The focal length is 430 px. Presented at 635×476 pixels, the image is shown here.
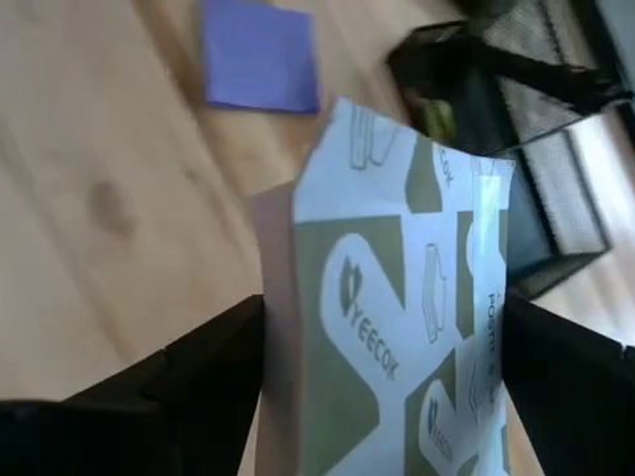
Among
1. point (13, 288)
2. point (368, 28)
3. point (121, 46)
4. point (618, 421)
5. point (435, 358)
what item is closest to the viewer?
point (618, 421)

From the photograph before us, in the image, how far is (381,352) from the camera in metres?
0.078

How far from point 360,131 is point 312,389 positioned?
0.047 metres

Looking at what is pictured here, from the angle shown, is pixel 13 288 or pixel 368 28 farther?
pixel 368 28

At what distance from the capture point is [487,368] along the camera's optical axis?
0.297 ft

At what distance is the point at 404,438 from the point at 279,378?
27mm

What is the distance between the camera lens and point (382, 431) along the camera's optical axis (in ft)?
0.259

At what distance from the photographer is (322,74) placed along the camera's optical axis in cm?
30.4

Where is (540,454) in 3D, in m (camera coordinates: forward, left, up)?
(0.082, -0.044, -0.043)

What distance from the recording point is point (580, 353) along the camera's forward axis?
0.069 m

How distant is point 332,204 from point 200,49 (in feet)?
0.786

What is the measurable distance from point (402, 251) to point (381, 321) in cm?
1.4

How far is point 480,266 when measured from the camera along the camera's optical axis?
0.090 metres

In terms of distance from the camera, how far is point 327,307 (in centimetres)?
7.4

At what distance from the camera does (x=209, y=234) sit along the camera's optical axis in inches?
10.23

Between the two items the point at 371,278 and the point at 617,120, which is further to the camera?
the point at 617,120

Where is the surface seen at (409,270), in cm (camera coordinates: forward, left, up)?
(8.1, -1.8, -0.6)
